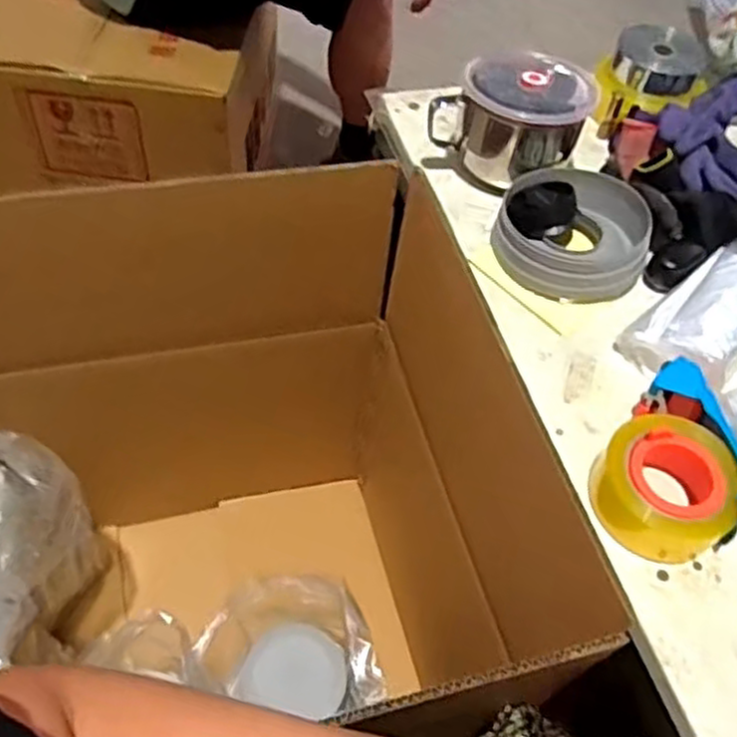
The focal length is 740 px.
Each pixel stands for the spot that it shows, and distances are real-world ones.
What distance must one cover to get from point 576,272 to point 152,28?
3.029 feet

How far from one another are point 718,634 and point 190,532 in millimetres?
831

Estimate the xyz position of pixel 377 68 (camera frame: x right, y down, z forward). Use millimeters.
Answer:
(19, -600, 1475)

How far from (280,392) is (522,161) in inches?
23.08

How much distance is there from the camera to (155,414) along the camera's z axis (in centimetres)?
123.3

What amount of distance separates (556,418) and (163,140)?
90.4 centimetres

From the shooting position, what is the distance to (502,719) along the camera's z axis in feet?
1.897

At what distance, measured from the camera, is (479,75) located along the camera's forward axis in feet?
2.578

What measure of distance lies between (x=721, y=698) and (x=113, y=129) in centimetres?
121.6

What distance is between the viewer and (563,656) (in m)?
0.469

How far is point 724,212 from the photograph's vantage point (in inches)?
30.09

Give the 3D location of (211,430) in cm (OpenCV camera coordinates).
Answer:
(-26.5, 10.5, 124.7)

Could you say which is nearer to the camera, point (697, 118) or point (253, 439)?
point (697, 118)

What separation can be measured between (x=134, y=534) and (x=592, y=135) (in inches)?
35.01

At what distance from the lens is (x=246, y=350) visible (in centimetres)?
118.6

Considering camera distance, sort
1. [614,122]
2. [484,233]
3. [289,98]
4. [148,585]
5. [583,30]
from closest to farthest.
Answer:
[484,233] < [614,122] < [148,585] < [289,98] < [583,30]

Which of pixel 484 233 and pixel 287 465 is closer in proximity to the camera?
pixel 484 233

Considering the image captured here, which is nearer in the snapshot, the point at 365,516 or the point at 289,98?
the point at 365,516

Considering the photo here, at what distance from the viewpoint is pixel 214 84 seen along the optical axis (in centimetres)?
122.4

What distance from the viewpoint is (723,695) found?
533mm

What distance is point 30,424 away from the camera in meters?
1.106

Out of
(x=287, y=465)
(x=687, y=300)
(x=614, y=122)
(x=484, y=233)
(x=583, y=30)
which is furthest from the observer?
(x=583, y=30)

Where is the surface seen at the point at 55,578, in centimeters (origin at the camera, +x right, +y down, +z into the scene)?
(-40.6, 27.2, 95.6)
